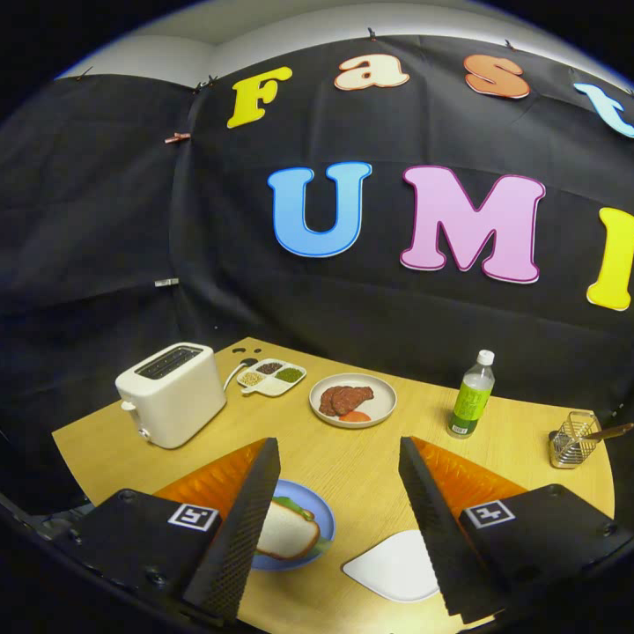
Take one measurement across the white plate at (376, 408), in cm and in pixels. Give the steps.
Real size ≈ 20.3 cm
Edge pixels: (309, 401), (396, 401)
Size in the image = 396 - 309 = 87 px
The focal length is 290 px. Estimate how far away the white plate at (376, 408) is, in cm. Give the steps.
Distance from the camera = focal length * real size / size in the image = 290 * 20.3 / 87 = 67.7 cm
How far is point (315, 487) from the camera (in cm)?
41.1
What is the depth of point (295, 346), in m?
0.977
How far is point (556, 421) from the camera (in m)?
0.517
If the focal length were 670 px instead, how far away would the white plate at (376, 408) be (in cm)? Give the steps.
Distance from the camera = focal length * real size / size in the image = 670 * 20.3 / 87 = 156.3 cm
